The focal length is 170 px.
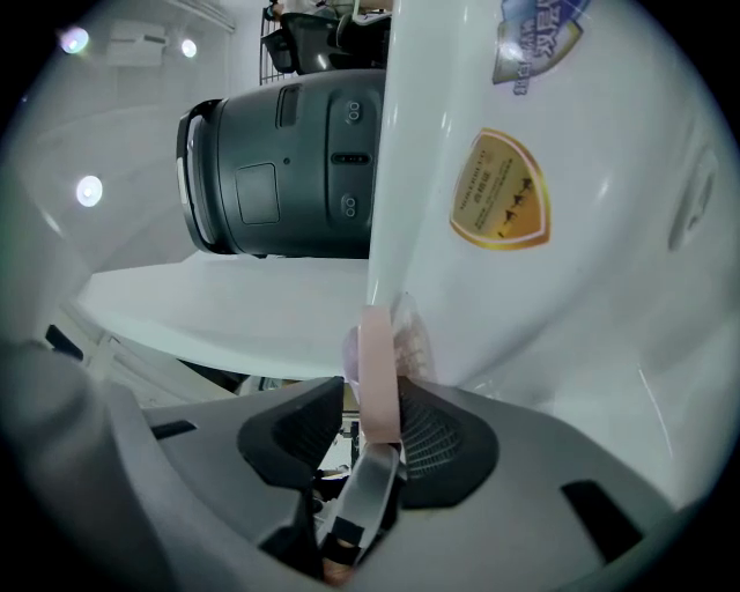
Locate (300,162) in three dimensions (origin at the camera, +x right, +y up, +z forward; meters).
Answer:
(-0.171, 0.321, 0.347)

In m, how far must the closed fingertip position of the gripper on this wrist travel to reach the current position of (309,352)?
0.251

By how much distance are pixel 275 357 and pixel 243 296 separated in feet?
0.517

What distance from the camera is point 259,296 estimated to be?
1.152ft

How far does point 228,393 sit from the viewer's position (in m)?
1.861

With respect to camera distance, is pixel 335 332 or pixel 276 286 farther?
pixel 276 286

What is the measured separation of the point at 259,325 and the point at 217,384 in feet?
8.581

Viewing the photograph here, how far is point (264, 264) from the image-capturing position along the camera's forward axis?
0.429m

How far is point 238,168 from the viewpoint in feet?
1.099

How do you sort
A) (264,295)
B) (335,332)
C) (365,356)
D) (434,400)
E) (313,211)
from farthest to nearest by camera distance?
(313,211) > (264,295) > (335,332) > (365,356) > (434,400)

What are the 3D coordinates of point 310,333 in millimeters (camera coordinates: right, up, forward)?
(-108, -69, 300)

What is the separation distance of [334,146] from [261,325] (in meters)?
0.428

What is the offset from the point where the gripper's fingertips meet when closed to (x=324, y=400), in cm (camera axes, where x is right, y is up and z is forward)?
(-1.8, -0.5, -2.1)

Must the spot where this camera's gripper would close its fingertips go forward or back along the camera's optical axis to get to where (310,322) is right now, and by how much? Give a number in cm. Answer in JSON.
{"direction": "forward", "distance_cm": 21.1}

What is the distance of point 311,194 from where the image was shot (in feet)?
1.289

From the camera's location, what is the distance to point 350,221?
436mm

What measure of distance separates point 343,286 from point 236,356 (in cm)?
30.5

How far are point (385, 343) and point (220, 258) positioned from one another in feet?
2.026

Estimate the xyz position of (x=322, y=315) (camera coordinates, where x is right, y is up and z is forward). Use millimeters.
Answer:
(-94, -39, 330)

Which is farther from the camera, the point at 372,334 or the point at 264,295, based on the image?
the point at 264,295

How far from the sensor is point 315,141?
324mm

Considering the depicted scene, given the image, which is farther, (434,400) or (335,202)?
(335,202)

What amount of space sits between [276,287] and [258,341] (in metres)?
0.130

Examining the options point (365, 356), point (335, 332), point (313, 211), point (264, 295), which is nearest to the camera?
point (365, 356)

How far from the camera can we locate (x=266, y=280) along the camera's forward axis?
0.387 metres

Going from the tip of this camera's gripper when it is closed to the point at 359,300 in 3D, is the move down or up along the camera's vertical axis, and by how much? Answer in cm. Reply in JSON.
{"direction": "up", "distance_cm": 4.2}

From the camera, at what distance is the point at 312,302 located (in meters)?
0.350
